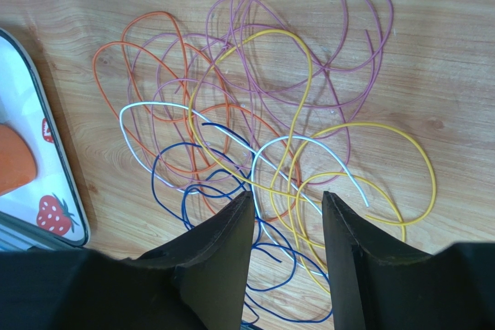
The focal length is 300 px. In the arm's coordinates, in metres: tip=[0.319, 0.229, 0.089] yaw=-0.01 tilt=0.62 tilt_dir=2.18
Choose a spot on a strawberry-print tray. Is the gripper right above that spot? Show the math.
Strawberry-print tray: pixel (42, 203)
Where the gripper would land: (327, 152)
Gap right in the image: about -0.410 m
Gap up in the image: about -0.131 m
Image right, in the arm's axes = (cos(yaw), sin(yaw)) = (cos(-0.01), sin(-0.01)) = (1.000, -0.010)
Image up, in the arm's axes = (-sin(yaw), cos(yaw)) = (0.010, 1.000)
Move = gap right * image right + gap up * image up = -0.410 * (1.000, -0.010) + (-0.131) * (0.010, 1.000) = (-0.411, -0.127) m
Target = tip + move = (0.319, 0.229) + (-0.411, -0.127) = (-0.092, 0.102) m
Length of the move = sqrt((-0.411)^2 + (-0.127)^2) = 0.430 m
Lined up (within 0.02 m)? 0.430 >= 0.02, so no
